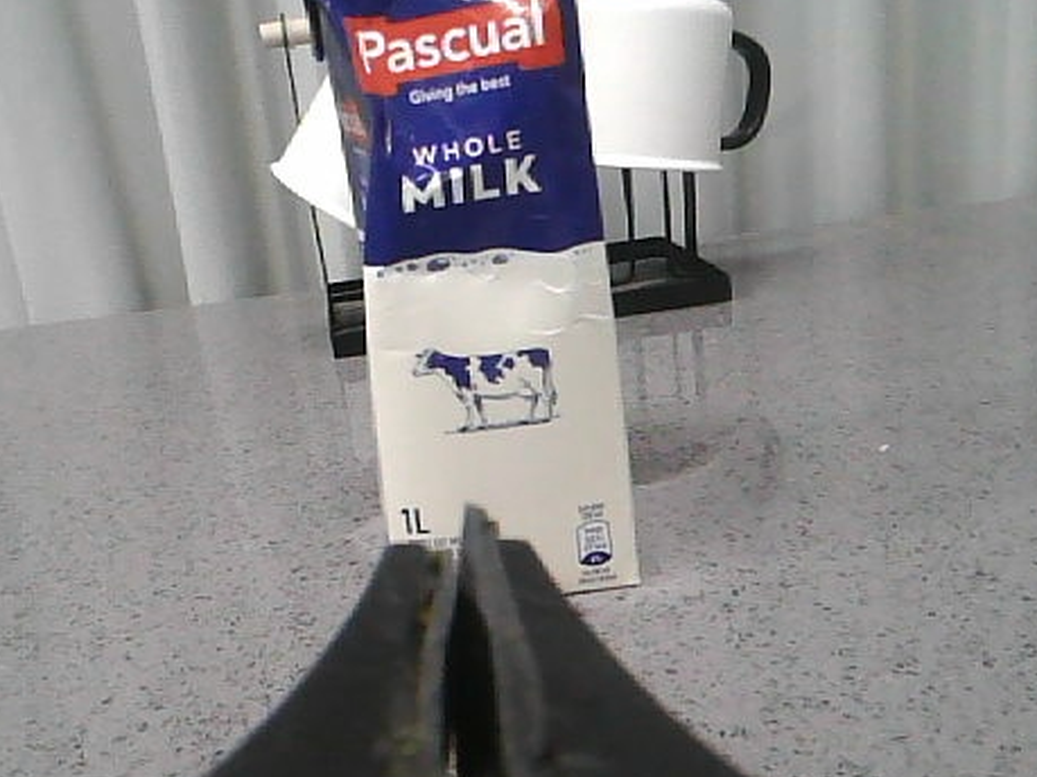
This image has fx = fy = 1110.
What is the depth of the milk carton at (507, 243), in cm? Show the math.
Actual span ≈ 6.5 cm
Edge pixels: (365, 258), (601, 234)
Span in pixels = sqrt((601 - 365)^2 + (258 - 234)^2) = 237 px
Distance from the camera = focal length * actual span / span in pixels = 1110 * 6.5 / 237 = 30.4 cm
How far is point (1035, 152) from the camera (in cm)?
78.5
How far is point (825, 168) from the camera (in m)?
0.788
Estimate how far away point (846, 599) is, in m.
0.324
